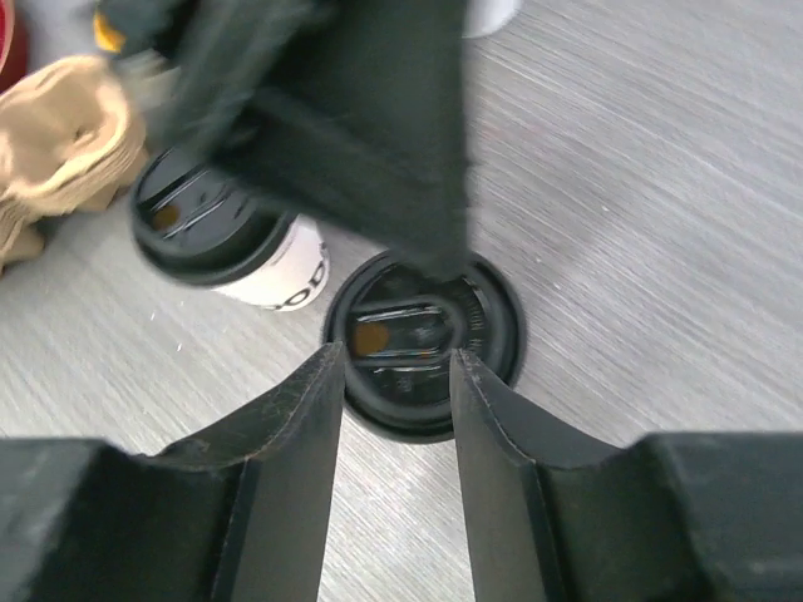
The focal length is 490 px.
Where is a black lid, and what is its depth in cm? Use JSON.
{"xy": [205, 228], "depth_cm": 23.2}
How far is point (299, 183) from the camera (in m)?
0.118
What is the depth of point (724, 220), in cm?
31.5
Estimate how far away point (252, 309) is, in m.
0.351
